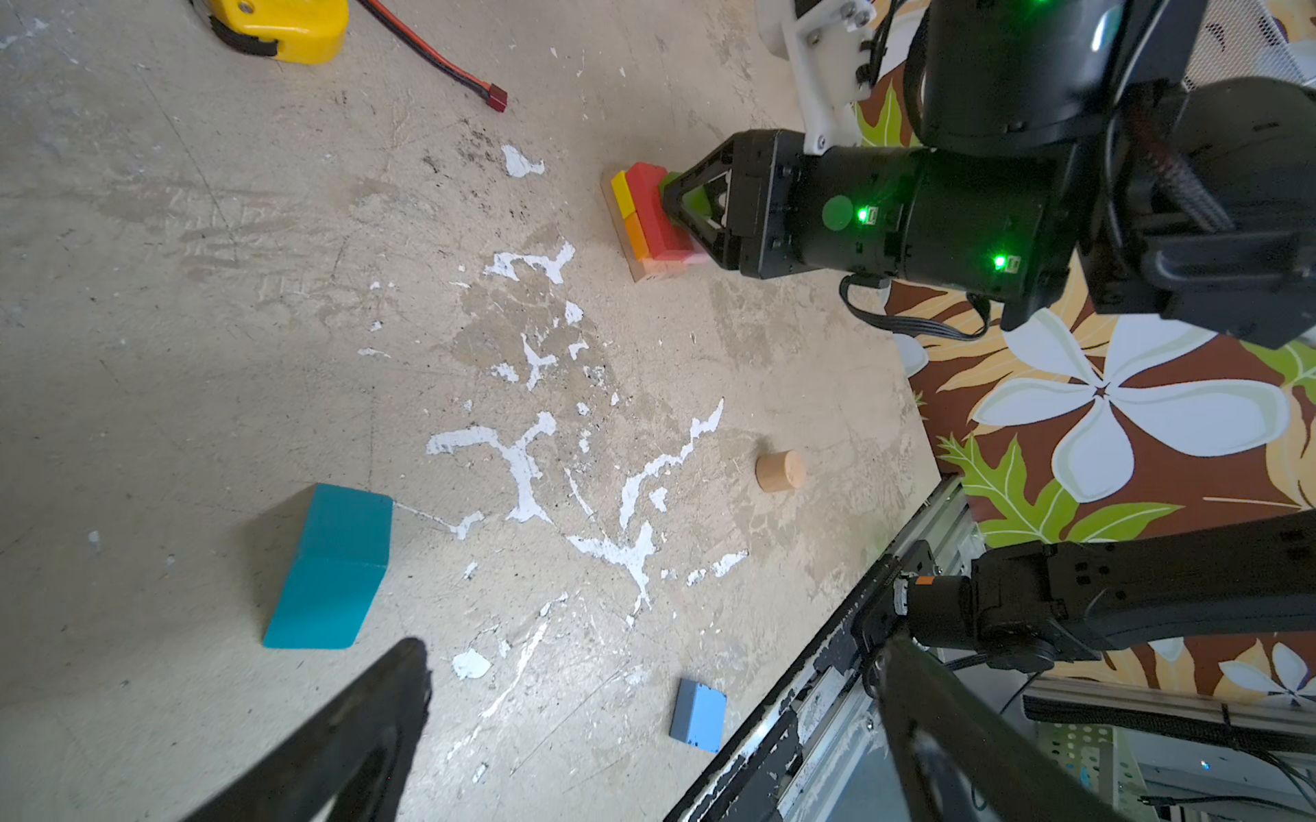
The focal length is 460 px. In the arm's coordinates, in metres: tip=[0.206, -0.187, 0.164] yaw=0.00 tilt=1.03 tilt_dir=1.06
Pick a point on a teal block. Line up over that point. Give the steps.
Teal block: pixel (340, 566)
Where the gripper would land: (426, 634)
Offset right in the image ≈ -0.041 m
Offset up in the image ≈ 0.024 m
Image right, in the arm's axes = (cos(yaw), sin(yaw)) = (cos(0.00), sin(0.00)) = (1.000, 0.000)
Image up, in the arm's axes = (-sin(yaw), cos(yaw)) = (0.000, 1.000)
Move = offset right * image right + offset up * image up = -0.041 * (1.000, 0.000) + 0.024 * (0.000, 1.000) = (-0.041, 0.024) m
Target = tip + move = (0.206, -0.187) + (-0.041, 0.024) = (0.165, -0.163) m
Length of the move = sqrt((-0.041)^2 + 0.024^2) = 0.048 m
Lined up before moving (within 0.02 m)? 0.048 >= 0.02, so no
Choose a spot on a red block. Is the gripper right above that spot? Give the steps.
Red block: pixel (669, 241)
Where the gripper would land: (426, 634)
Offset right in the image ≈ 0.104 m
Offset up in the image ≈ 0.225 m
Image right, in the arm's axes = (cos(yaw), sin(yaw)) = (cos(0.00), sin(0.00)) = (1.000, 0.000)
Image up, in the arm's axes = (-sin(yaw), cos(yaw)) = (0.000, 1.000)
Move = offset right * image right + offset up * image up = 0.104 * (1.000, 0.000) + 0.225 * (0.000, 1.000) = (0.104, 0.225) m
Target = tip + move = (0.206, -0.187) + (0.104, 0.225) = (0.310, 0.038) m
Length of the move = sqrt(0.104^2 + 0.225^2) = 0.248 m
Lined up (within 0.02 m)? 0.248 >= 0.02, so no
